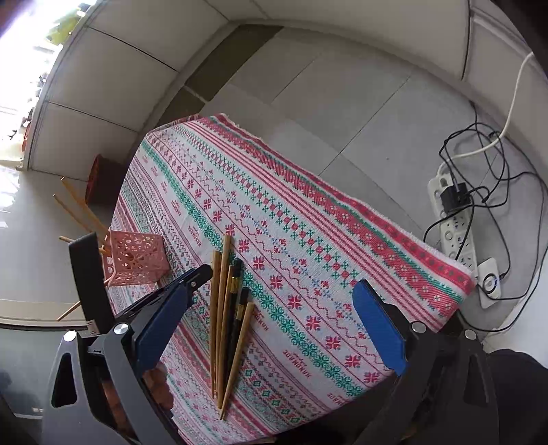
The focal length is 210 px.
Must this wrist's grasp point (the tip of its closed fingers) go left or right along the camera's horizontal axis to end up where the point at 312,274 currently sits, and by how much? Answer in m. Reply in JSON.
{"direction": "right", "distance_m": 0.039}

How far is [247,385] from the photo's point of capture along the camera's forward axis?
218 millimetres

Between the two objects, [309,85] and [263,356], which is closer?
[263,356]

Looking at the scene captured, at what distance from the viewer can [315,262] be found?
194mm

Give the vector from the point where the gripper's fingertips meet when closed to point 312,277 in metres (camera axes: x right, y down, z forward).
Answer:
(0.038, 0.012, 0.065)

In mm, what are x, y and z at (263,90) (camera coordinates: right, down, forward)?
(-23, -460, 608)

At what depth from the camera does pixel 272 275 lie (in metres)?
0.218

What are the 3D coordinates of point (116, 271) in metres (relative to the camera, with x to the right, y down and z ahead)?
(-0.215, 0.063, 0.233)

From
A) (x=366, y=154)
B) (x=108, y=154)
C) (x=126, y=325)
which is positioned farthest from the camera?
(x=108, y=154)

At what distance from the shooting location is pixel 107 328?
0.112 meters

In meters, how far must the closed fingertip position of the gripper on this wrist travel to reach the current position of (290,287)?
0.083

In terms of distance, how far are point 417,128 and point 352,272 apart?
41.9cm

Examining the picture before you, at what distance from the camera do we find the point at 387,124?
1.307 ft

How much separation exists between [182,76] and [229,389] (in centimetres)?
130.4

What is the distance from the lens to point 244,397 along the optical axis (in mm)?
218

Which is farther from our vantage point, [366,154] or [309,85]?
[309,85]

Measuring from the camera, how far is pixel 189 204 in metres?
0.306

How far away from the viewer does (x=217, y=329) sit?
0.806 feet

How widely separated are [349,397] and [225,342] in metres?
0.167

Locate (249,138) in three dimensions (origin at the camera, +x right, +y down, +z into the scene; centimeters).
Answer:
(-3.1, -12.9, 29.2)

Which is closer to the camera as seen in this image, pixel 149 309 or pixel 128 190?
pixel 149 309

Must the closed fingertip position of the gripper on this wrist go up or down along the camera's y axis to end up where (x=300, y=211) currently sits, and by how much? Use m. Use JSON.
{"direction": "up", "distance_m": 0.051}

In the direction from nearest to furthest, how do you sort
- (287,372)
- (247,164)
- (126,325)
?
1. (126,325)
2. (287,372)
3. (247,164)

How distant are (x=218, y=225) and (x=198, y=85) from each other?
37.77 inches

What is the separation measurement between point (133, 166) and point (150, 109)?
74.3 centimetres

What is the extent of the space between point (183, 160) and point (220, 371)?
34.1cm

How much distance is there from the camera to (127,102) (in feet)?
2.516
